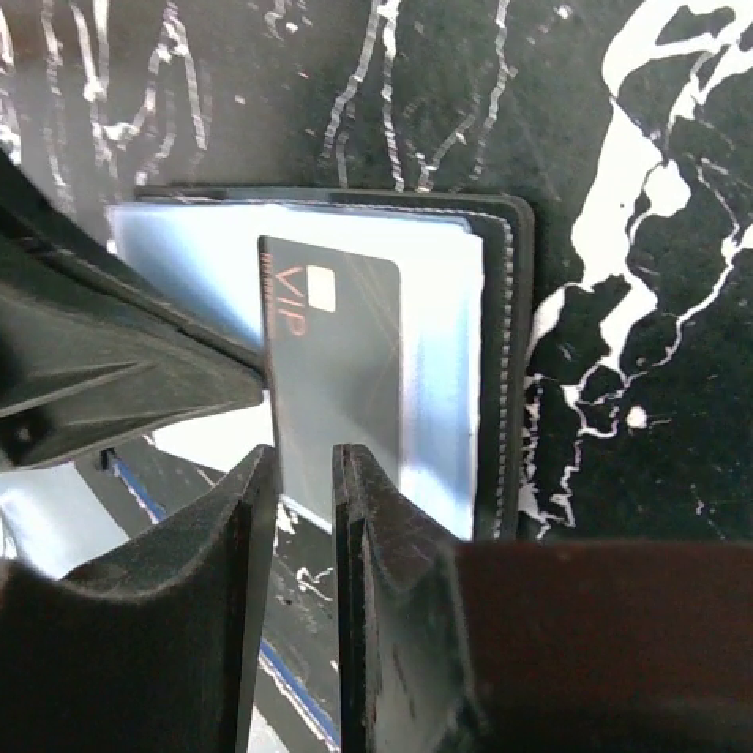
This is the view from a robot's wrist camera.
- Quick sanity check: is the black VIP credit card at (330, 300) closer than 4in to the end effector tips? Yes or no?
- Yes
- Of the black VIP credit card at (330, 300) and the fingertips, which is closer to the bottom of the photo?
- The fingertips
